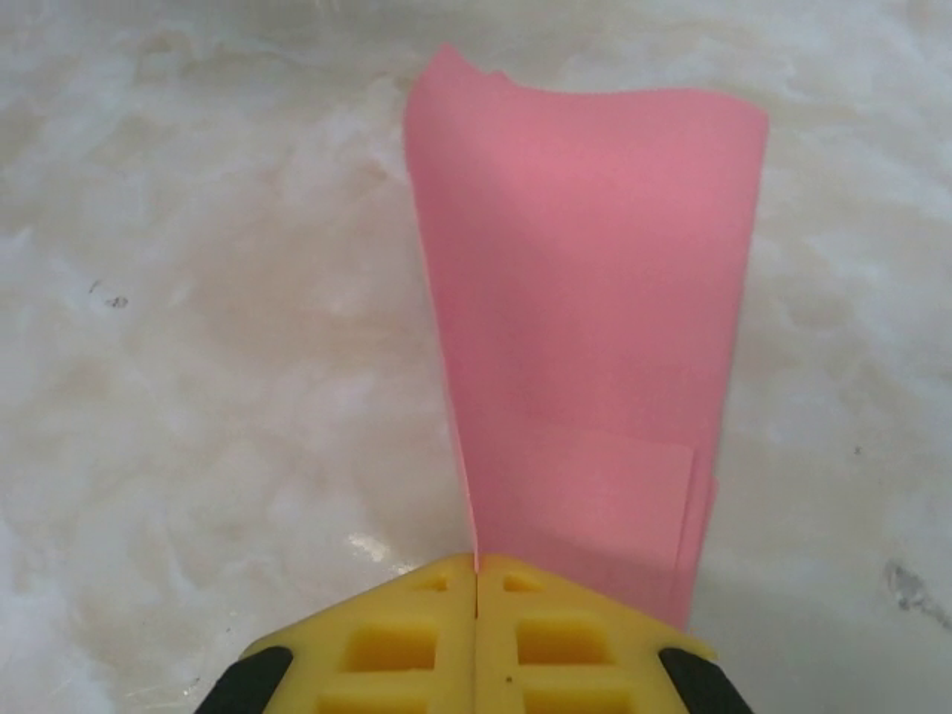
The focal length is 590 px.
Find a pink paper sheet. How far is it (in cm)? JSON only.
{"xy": [586, 219], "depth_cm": 14.0}
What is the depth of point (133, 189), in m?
0.165
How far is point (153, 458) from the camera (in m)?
0.124
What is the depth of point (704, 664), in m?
0.060
